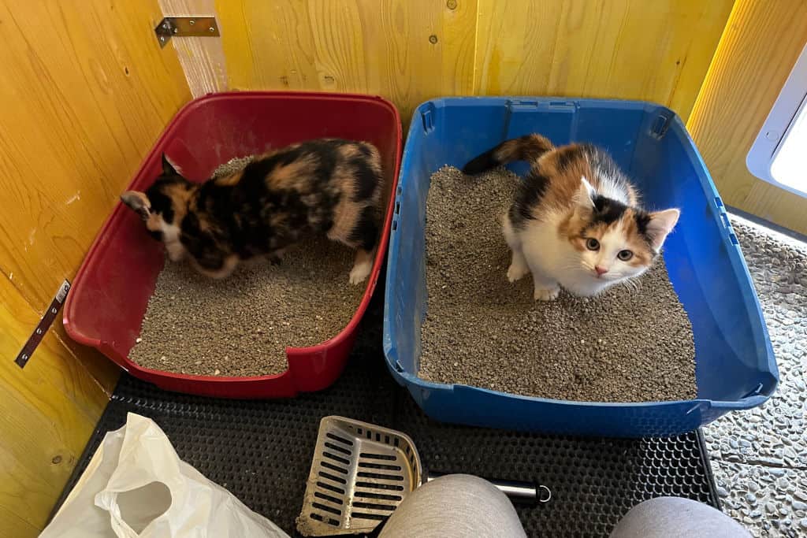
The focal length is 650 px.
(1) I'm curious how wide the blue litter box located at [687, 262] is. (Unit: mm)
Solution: Around 372 millimeters.
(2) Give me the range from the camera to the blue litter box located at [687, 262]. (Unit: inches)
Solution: Around 27.9 inches.
